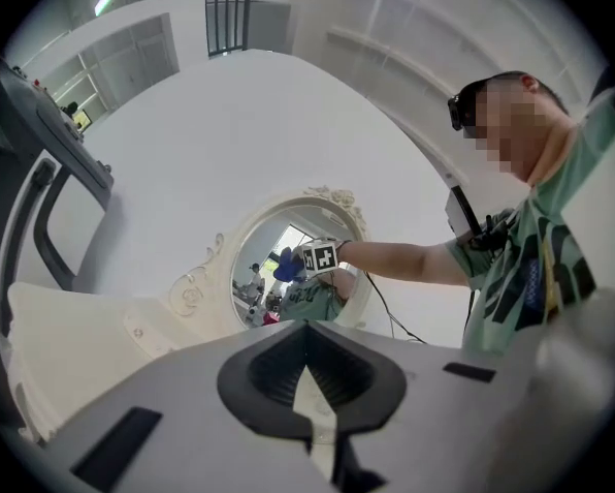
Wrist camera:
how far apart the surface at (310, 148) and the surface at (424, 312)
Roughly is fine. Tell me briefly.
roughly 0.99 m
Guess how far the surface at (311, 171) is from the lens. Roughly is fine. Answer in a sentence.
That's 0.66 m.
how far is it the surface at (411, 238) to the surface at (311, 171)
Roughly is fine. Answer in a sentence.
I get 0.60 m.
